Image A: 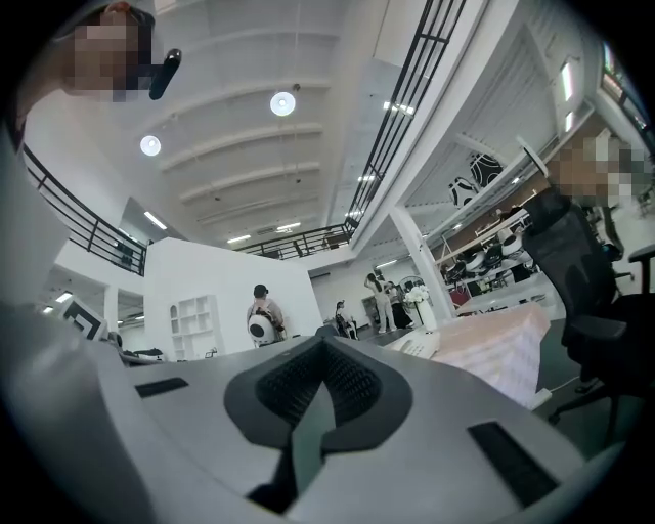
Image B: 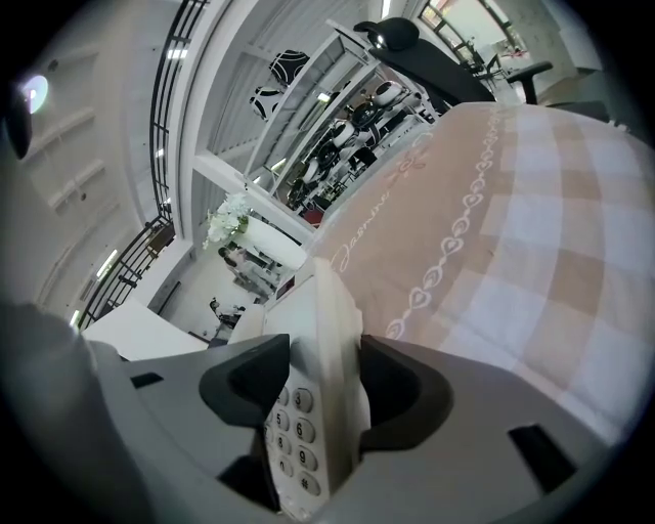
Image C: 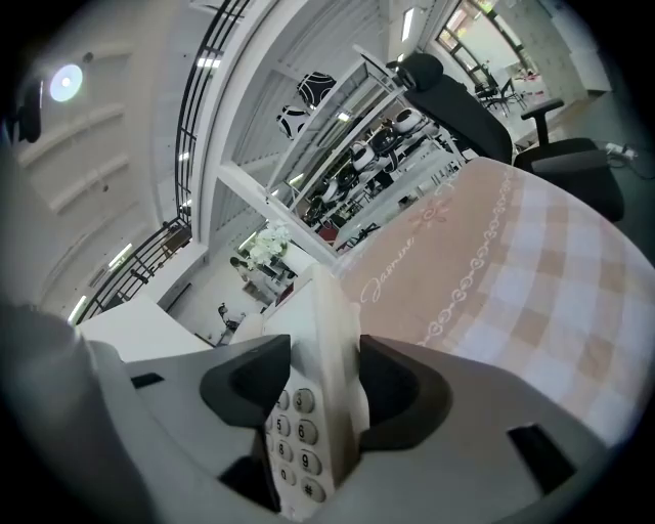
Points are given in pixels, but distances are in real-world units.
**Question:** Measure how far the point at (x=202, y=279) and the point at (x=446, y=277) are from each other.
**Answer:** 5.37 m

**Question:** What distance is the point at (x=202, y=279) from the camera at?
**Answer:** 3.87 m

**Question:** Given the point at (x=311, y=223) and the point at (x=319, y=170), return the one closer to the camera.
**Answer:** The point at (x=319, y=170)

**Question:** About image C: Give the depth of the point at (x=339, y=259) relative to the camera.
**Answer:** 0.57 m

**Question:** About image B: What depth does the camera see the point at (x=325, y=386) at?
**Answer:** 0.07 m

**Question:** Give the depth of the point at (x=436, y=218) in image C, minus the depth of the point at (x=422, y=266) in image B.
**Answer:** 0.15 m

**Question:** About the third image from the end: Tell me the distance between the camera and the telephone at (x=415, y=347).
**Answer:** 0.52 m

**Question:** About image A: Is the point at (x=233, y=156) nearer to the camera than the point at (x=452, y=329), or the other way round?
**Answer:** The point at (x=452, y=329)

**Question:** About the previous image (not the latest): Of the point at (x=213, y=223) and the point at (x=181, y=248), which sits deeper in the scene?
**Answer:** The point at (x=181, y=248)

